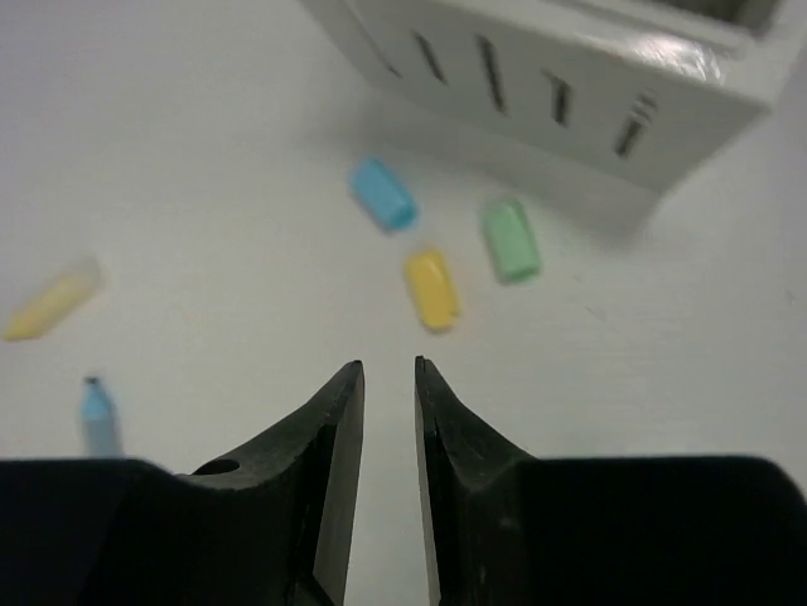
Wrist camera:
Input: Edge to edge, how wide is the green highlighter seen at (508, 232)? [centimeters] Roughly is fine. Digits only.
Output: 3
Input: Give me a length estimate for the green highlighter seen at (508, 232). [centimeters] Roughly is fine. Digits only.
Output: 5
